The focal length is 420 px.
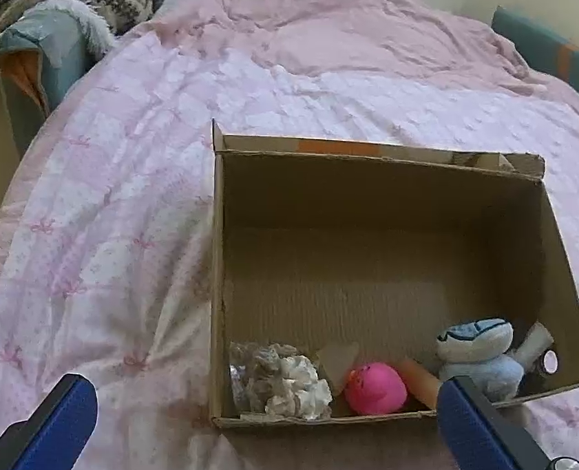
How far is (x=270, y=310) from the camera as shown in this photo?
0.351 metres

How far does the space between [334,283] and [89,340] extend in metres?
0.219

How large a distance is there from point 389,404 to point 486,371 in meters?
0.078

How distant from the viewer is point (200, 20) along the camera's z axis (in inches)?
40.96

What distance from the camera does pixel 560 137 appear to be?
83.7 cm

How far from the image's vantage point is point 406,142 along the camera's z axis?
66.0 centimetres

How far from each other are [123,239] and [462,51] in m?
1.279

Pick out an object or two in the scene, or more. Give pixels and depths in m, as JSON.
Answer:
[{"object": "pink round soft toy", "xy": [379, 387], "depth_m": 0.292}, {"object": "pink patterned bed cover", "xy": [134, 269], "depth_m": 0.382}, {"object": "brown open cardboard box", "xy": [558, 257], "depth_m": 0.307}]

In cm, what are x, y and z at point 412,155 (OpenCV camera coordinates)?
(15.1, -9.8, 49.9)

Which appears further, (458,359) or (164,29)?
(164,29)

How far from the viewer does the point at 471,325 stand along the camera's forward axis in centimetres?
29.6

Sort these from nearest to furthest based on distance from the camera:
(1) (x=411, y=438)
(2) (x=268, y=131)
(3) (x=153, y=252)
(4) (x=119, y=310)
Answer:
(1) (x=411, y=438) → (4) (x=119, y=310) → (3) (x=153, y=252) → (2) (x=268, y=131)

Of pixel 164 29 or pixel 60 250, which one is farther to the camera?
pixel 164 29

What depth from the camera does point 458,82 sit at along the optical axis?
3.513 feet

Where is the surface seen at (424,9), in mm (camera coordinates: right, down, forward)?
(494, -814, 1326)

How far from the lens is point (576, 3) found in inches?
43.35

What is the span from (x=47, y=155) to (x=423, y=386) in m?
0.451

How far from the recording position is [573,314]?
283 millimetres
